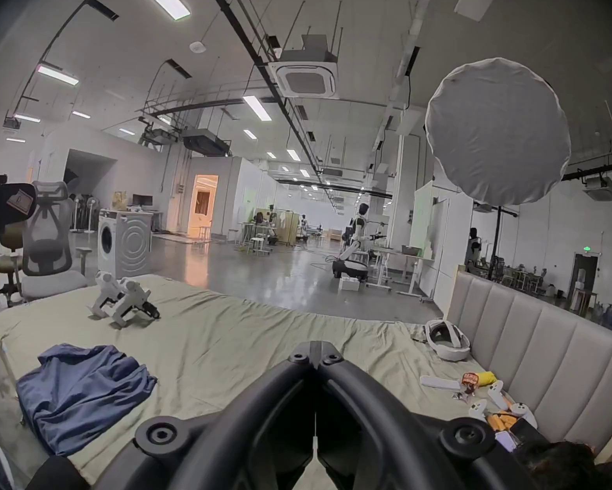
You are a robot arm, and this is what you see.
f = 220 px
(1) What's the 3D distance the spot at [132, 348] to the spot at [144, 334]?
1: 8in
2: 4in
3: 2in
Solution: 2
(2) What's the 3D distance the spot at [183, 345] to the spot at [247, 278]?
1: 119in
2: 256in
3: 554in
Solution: 1
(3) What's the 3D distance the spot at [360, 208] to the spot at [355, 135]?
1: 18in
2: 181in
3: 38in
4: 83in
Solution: 2
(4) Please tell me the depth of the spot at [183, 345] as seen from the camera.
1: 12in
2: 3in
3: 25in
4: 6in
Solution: 3
